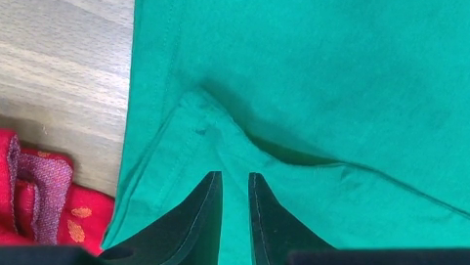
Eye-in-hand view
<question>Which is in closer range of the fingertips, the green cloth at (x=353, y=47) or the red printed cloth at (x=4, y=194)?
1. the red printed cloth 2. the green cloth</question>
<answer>2</answer>
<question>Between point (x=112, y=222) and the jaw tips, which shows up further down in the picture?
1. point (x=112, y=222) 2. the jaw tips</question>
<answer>1</answer>
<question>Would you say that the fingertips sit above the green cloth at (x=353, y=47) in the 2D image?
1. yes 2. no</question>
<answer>2</answer>
